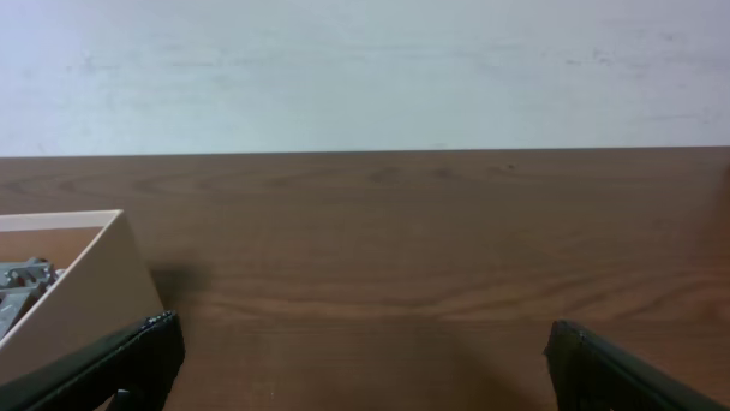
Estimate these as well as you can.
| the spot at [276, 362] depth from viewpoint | 29 cm |
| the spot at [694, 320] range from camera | 31 cm |
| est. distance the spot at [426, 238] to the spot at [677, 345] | 22 cm |
